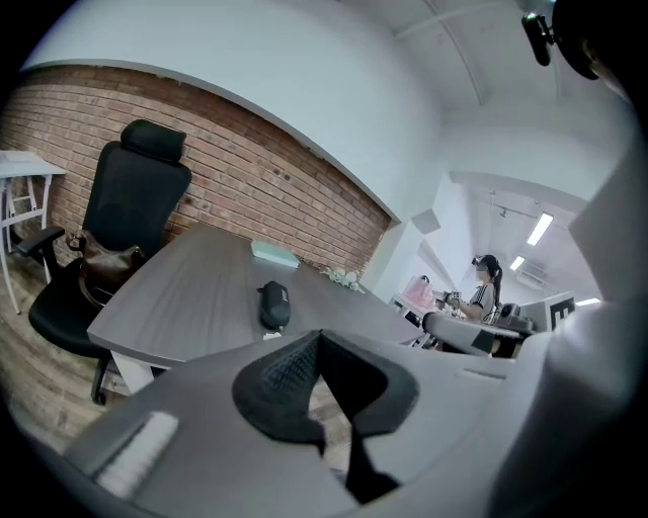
(1) Is the surface at (308, 183) set back farther from the camera than the surface at (323, 120)?
Solution: yes
(2) Is the gap between the camera and the surface at (216, 237) smaller than 1000 millimetres?
Solution: yes
(3) the depth at the surface at (246, 266)? Answer in a sentence.
Solution: The camera's distance to the surface at (246, 266) comes out to 534 millimetres.
